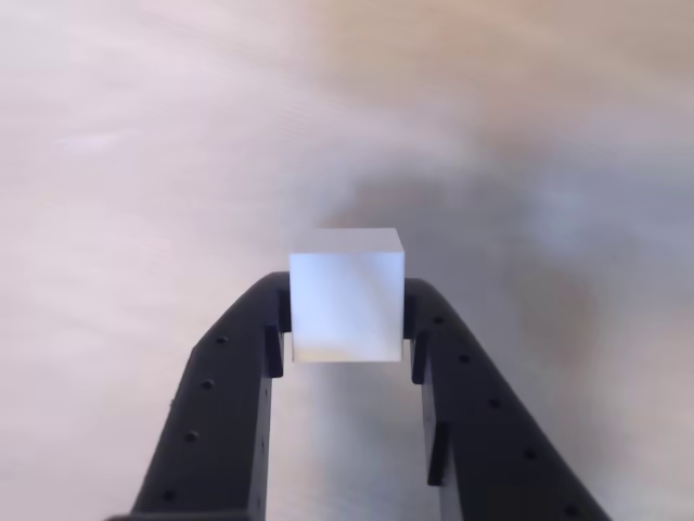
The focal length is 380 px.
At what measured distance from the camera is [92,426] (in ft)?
0.557

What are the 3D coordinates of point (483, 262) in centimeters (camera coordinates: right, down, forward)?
(6.1, -0.2, 16.7)

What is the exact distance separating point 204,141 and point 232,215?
0.033 m

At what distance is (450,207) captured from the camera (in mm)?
166

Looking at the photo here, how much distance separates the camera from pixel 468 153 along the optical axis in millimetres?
164

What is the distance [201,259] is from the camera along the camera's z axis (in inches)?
6.53

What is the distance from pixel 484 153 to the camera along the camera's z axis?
0.539 ft

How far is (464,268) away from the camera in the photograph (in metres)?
0.166

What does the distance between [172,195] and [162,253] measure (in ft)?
0.084

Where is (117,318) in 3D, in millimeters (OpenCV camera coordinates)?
(-100, 23, 166)

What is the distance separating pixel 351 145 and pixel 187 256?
0.087m

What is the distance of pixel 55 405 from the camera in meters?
0.168

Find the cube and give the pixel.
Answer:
(347, 293)

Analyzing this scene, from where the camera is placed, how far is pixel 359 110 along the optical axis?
165mm
